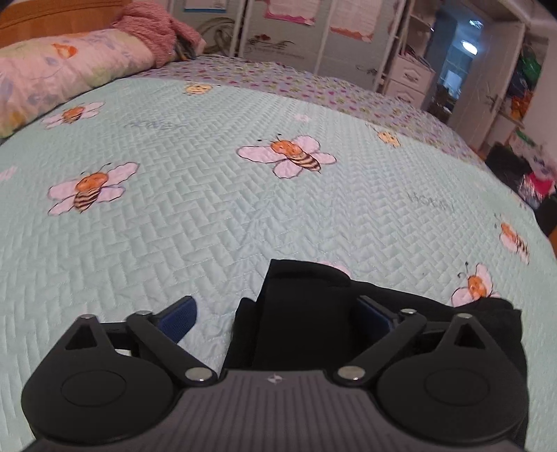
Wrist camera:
depth to the spot at (375, 216): 34.8 cm
the spot at (148, 241) depth value: 24.1 cm
the spot at (90, 194) distance from lens: 27.2 cm
the spot at (328, 163) vs the spot at (382, 251) depth delta: 13.4 cm
the spot at (460, 78) / the spot at (375, 216) distance: 436.5 cm
camera-nearest of the spot at (378, 428) and the spot at (460, 78): the spot at (378, 428)
3D dist the spot at (90, 194) to the spot at (382, 251): 37.8 cm
